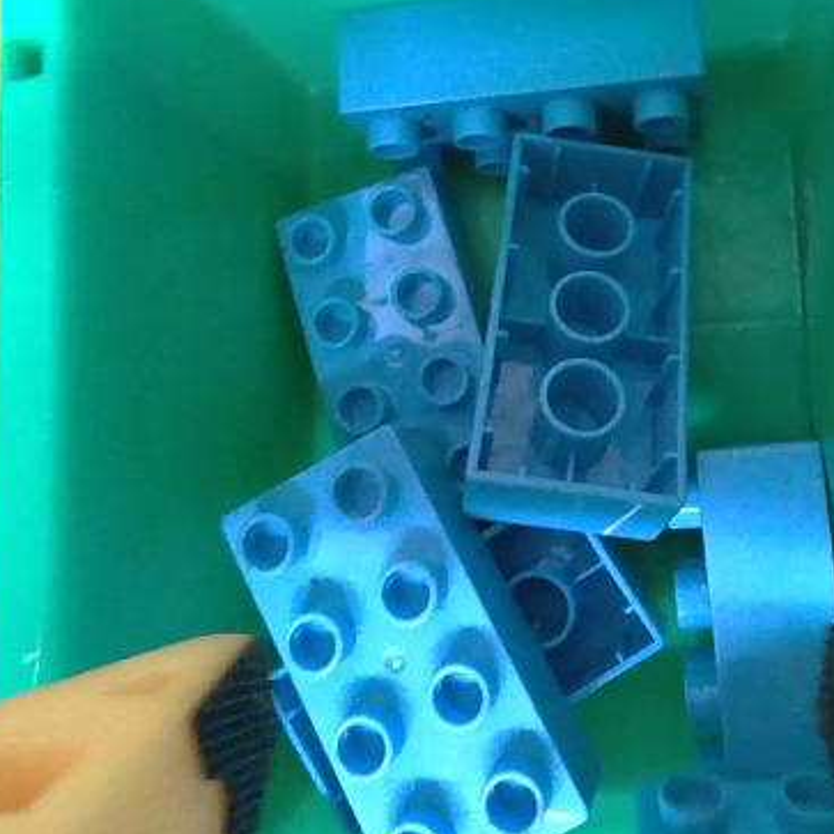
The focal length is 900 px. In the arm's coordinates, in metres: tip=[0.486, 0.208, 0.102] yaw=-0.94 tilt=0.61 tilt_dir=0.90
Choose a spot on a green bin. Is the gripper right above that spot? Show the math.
Green bin: at (95, 240)
Where the gripper would land: (607, 596)
Gap right in the image ≈ -0.062 m
Gap up in the image ≈ 0.052 m
Image right, in the arm's axes = (cos(yaw), sin(yaw)) = (cos(-0.94), sin(-0.94)) = (0.590, -0.808)
Image up, in the arm's axes = (-sin(yaw), cos(yaw)) = (0.808, 0.590)
Move = gap right × image right + gap up × image up = -0.062 × (0.590, -0.808) + 0.052 × (0.808, 0.590) = (0.005, 0.081) m
New position = tip + move = (0.486, 0.208) + (0.005, 0.081) = (0.491, 0.289) m
Distance to move = √(0.005² + 0.081²) = 0.081 m
Lined up (within 0.02 m)? 0.081 ≥ 0.02, so no
